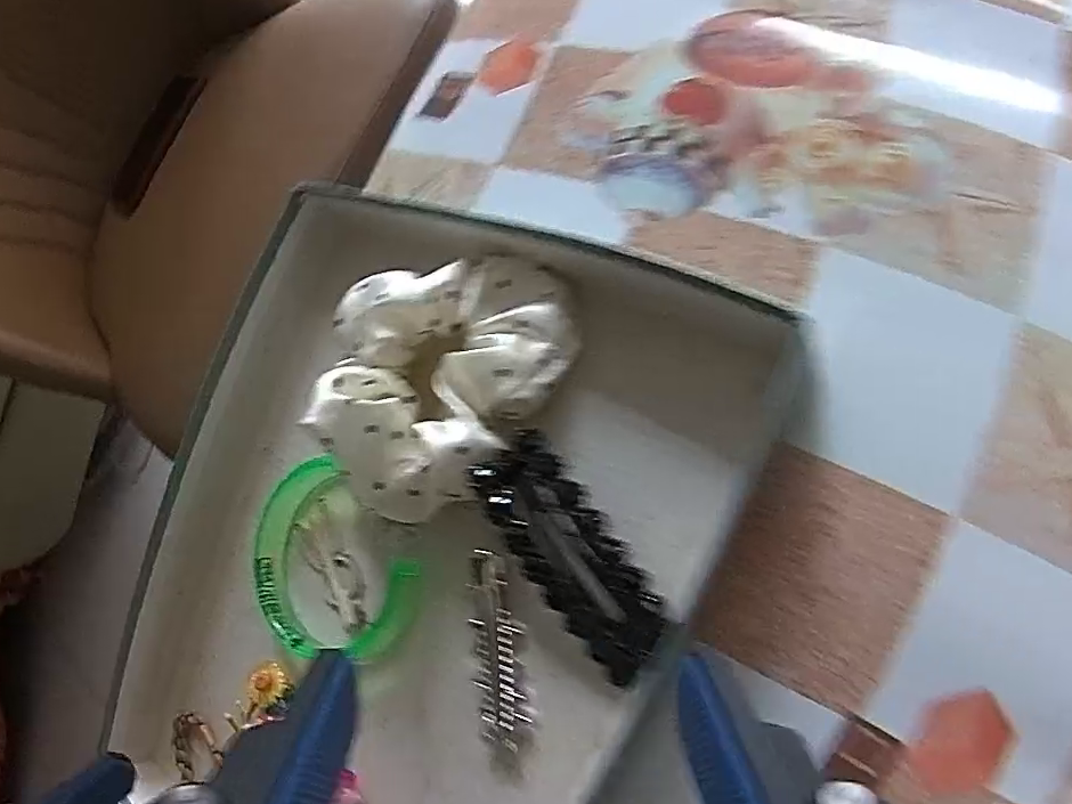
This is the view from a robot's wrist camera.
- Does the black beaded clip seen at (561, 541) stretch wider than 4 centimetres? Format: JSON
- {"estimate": false}
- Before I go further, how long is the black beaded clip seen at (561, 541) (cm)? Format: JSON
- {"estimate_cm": 7.4}
